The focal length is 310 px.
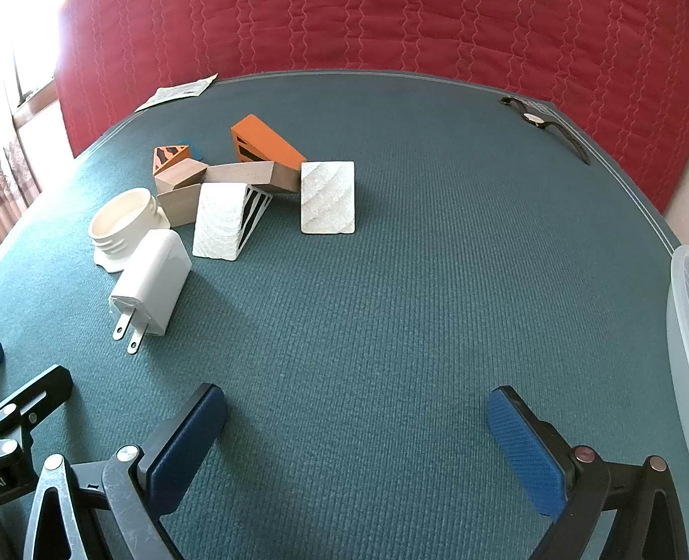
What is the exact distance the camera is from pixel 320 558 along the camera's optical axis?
0.071 metres

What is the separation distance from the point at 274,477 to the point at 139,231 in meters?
0.150

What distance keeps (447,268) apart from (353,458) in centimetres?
10.1

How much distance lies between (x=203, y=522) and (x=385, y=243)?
0.154 meters

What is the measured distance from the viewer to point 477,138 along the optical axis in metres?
0.267

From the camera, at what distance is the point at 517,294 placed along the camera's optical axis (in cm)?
14.1

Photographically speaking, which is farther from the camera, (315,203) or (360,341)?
(315,203)

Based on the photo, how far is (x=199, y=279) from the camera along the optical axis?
0.492ft

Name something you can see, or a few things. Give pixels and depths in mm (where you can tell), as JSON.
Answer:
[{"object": "wristwatch", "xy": [543, 121], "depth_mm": 314}, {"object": "white plug adapter", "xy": [153, 287], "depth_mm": 112}, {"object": "white threaded cap", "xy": [123, 224]}, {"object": "paper slip", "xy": [178, 91], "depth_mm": 433}]

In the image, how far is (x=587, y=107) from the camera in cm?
40.7

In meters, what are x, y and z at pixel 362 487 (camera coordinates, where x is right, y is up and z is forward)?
(0.005, -0.070, 0.088)

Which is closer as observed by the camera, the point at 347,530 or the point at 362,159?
the point at 347,530

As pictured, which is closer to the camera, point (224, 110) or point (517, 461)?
point (517, 461)

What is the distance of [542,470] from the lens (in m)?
0.057

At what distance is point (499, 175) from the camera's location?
0.719 feet

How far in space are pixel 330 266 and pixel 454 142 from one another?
19.1cm

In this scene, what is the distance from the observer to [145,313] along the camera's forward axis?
4.32 inches

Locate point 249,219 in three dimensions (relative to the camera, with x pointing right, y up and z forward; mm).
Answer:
(-54, 34, 169)
